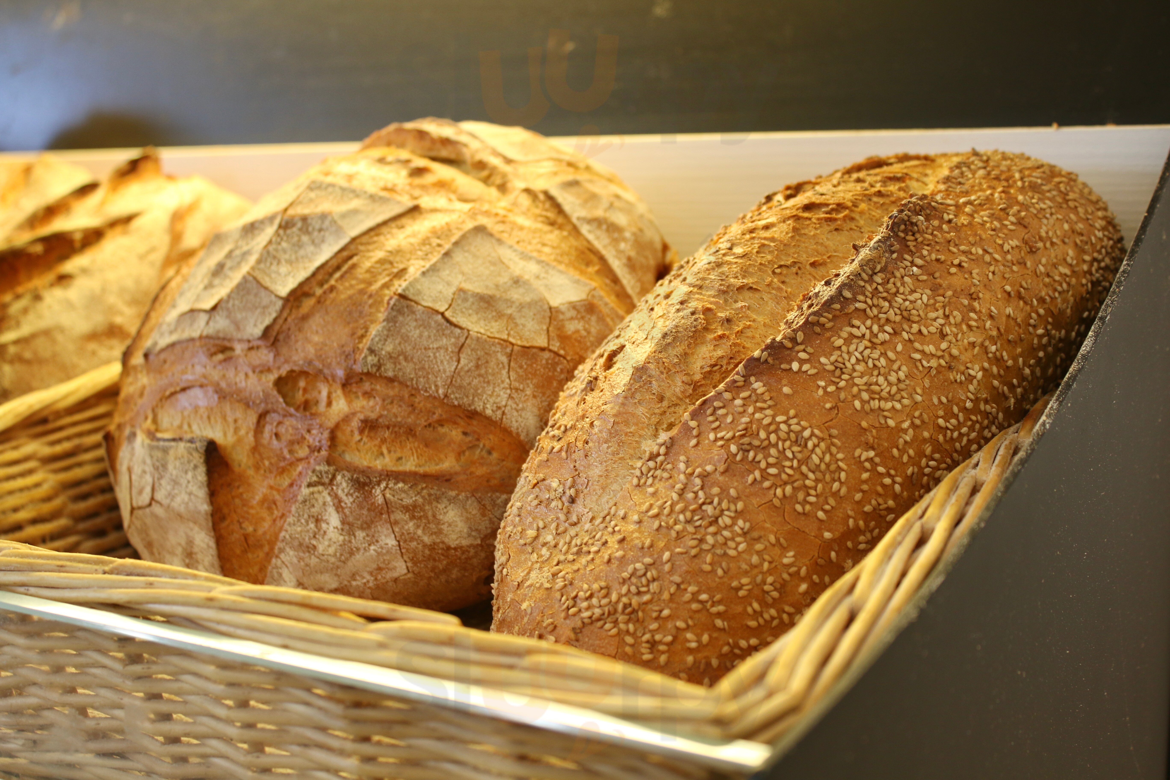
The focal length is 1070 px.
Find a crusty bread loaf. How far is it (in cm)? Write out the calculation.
Position in the image: (802, 409)
Opposite edges: (497, 629), (1078, 180)
Apparent span = √((1078 - 497)² + (629 - 180)²) = 734 px
Real span ≈ 25.0 cm
Depth = focal length · real span / apparent span = 1070 · 25.0 / 734 = 36.4 cm
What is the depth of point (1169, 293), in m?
0.379
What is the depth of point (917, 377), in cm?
35.9
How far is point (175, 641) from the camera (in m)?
0.322
